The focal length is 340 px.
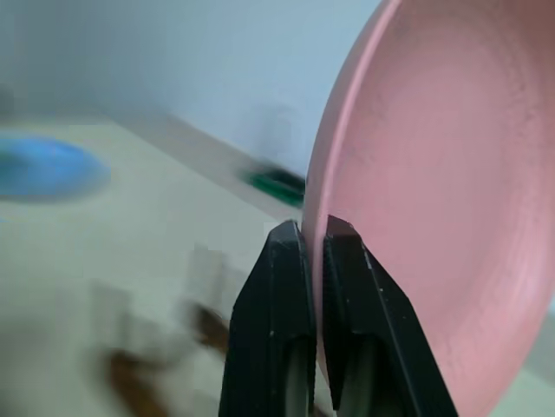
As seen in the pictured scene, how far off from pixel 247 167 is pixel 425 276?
677 mm

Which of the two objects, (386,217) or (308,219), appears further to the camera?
(386,217)

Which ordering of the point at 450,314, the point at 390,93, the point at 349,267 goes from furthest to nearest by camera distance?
the point at 450,314 → the point at 390,93 → the point at 349,267

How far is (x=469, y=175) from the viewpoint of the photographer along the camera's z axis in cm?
15.4

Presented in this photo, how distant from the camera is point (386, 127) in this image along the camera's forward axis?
115 mm

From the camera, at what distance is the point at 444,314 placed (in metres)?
0.160

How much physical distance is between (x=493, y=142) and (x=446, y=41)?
0.064m

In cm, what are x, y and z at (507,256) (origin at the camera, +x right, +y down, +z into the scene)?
(12.6, 2.6, 18.1)

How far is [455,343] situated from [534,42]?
0.140 m

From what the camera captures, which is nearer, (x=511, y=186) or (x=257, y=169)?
(x=511, y=186)

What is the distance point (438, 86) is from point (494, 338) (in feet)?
0.420

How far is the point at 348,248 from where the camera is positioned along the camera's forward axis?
7.4 cm

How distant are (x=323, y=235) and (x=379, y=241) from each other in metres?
0.055

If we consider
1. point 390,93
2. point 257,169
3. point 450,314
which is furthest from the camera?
point 257,169

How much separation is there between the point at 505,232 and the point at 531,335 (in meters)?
0.054

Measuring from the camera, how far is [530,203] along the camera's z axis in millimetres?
184

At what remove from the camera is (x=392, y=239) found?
0.129 metres

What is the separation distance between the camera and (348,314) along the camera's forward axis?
63mm

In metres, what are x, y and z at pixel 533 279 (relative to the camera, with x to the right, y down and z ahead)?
(0.142, 0.038, 0.184)

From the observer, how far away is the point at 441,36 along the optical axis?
0.119 meters

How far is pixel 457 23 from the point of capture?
12.2 cm

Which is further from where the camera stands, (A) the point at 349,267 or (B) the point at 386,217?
(B) the point at 386,217

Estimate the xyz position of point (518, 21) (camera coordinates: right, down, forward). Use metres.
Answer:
(0.101, -0.077, 0.140)
